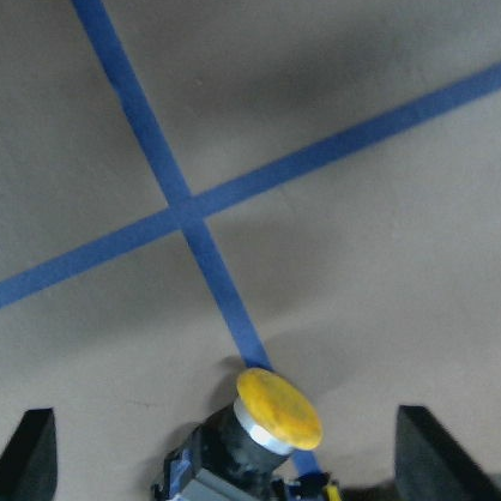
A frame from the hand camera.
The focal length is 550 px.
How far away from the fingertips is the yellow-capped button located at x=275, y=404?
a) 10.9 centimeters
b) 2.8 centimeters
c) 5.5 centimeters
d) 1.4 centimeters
c) 5.5 centimeters
